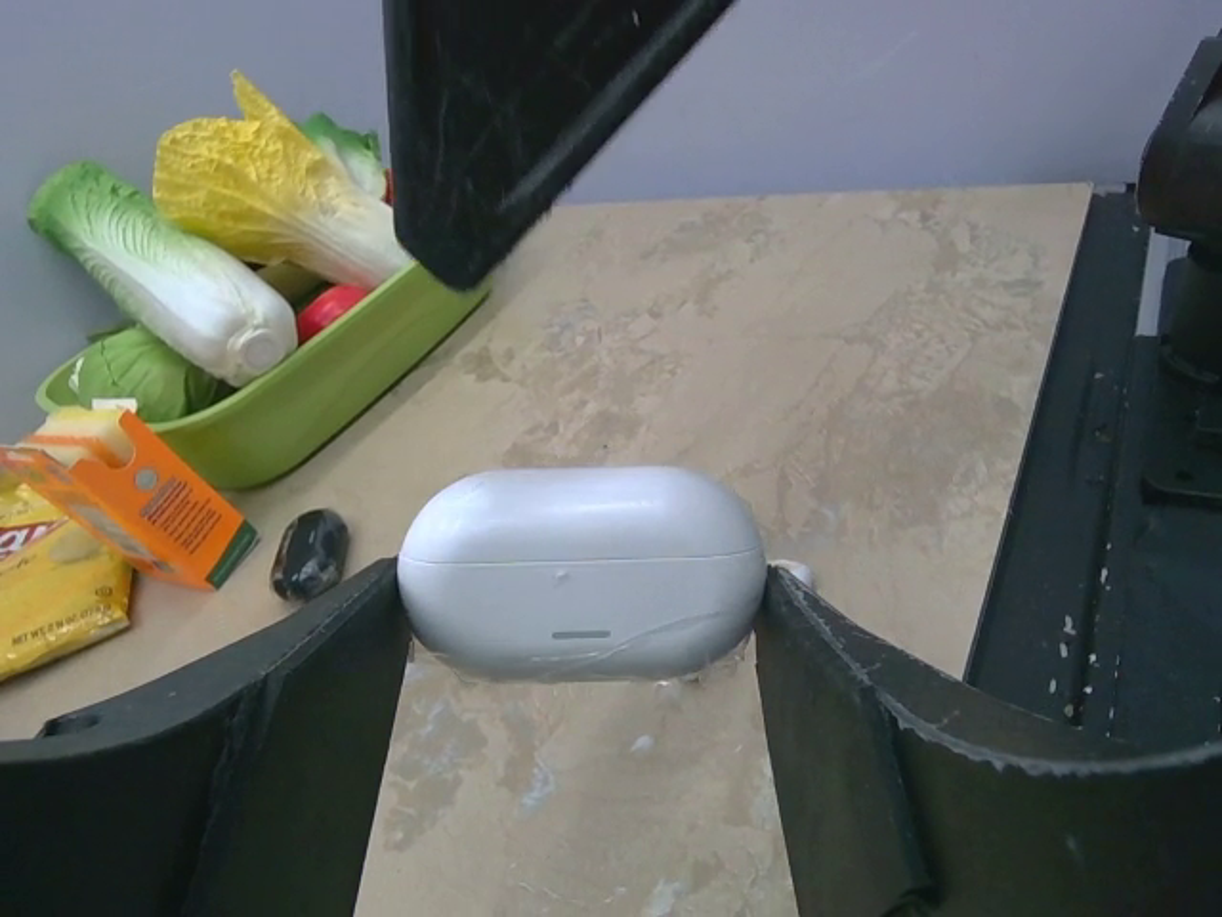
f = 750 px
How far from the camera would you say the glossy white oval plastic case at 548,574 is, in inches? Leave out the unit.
5.0
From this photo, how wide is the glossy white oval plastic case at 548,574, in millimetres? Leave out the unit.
37
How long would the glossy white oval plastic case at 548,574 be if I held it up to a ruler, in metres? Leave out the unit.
0.064
